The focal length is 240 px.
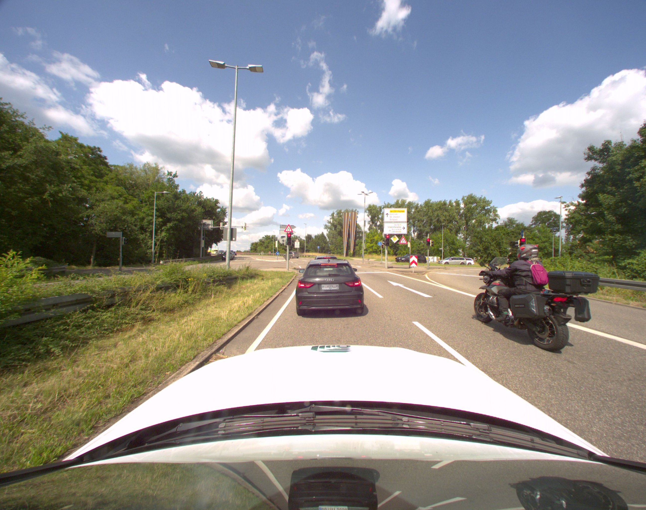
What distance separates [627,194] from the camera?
16634 millimetres

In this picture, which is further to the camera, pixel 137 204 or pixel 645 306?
pixel 137 204

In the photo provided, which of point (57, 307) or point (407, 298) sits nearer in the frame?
point (57, 307)

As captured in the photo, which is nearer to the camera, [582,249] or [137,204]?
[137,204]

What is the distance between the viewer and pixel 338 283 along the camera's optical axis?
5.89 m

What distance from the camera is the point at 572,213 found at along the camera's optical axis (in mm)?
31491

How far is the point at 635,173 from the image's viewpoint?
15.8 metres

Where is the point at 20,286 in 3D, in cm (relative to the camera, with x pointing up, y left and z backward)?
(-44, 405, -319)

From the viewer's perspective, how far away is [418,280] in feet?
43.9

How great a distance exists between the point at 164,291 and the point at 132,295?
30.7 inches

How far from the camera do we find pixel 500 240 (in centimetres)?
7335

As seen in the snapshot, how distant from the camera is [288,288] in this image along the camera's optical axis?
36.6ft

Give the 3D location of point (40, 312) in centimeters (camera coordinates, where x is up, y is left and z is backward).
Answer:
(-79, 393, -331)

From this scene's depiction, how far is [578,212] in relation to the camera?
3120cm

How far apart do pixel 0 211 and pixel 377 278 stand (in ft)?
68.9

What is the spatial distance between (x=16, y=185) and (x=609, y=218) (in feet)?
129

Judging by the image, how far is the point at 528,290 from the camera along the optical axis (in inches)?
158

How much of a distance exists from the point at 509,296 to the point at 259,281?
9997mm

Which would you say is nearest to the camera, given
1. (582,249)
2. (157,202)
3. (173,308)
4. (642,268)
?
(173,308)

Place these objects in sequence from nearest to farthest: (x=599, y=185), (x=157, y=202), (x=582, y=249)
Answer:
1. (x=599, y=185)
2. (x=157, y=202)
3. (x=582, y=249)

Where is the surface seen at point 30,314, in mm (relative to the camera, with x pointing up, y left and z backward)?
(-818, 4039, -3288)

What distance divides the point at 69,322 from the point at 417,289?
9953 millimetres

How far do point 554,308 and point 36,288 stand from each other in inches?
290
